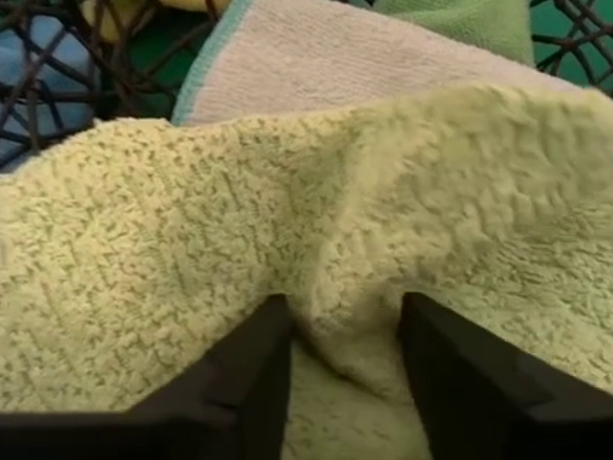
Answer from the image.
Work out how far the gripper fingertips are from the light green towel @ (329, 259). Roughly 1.9 cm
